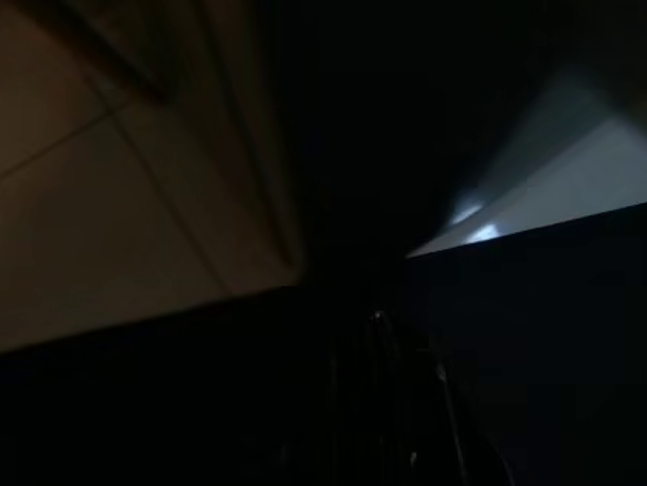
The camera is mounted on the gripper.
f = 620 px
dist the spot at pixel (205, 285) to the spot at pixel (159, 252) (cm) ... 7.0
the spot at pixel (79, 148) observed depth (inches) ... 29.9
